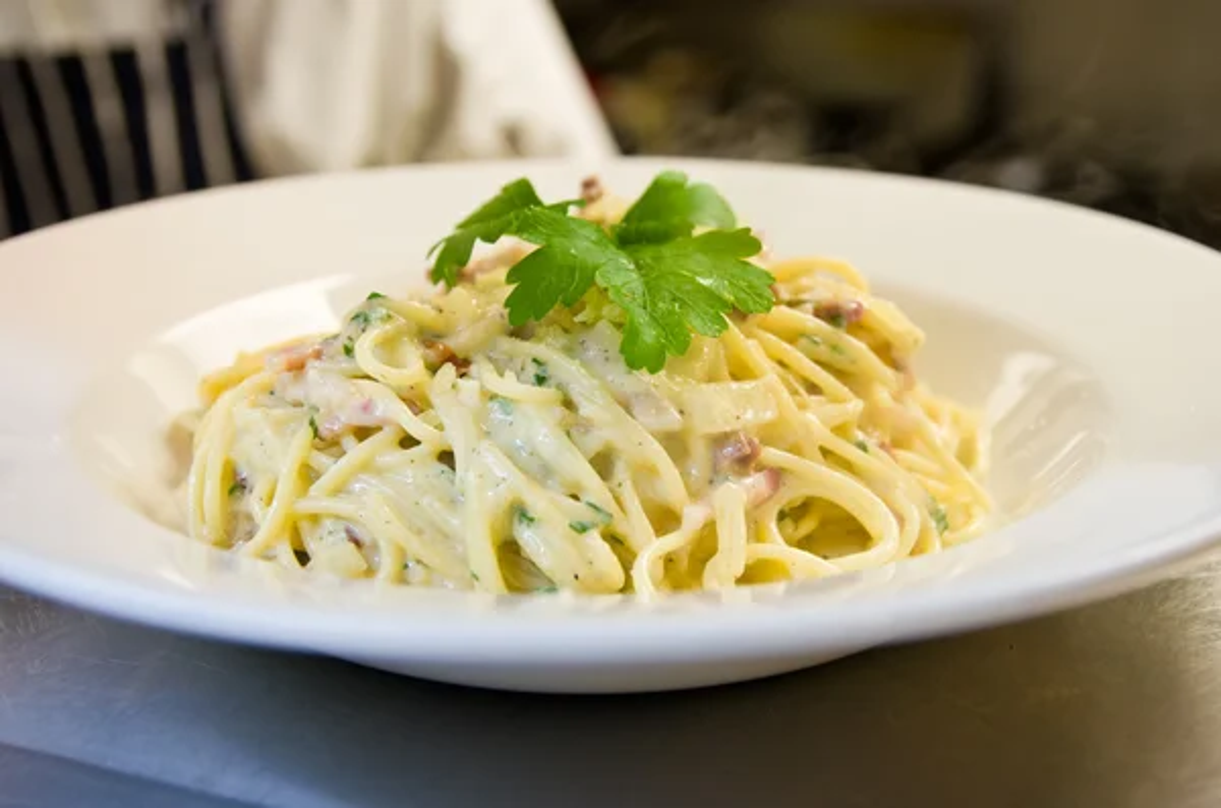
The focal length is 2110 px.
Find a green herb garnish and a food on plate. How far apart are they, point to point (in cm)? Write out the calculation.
Green herb garnish: pixel (625, 261), depth ~ 38.4 cm
Food on plate: pixel (595, 416), depth ~ 37.7 cm
Difference across the image ~ 2.9 cm
Depth difference = 38.4 - 37.7 = 0.7 cm
Total distance = sqrt(difference across the image**2 + depth difference**2) = sqrt(2.9**2 + 0.7**2) = 3.0 cm
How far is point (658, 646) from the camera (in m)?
0.29
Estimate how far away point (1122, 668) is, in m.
0.35
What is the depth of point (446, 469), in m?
0.38
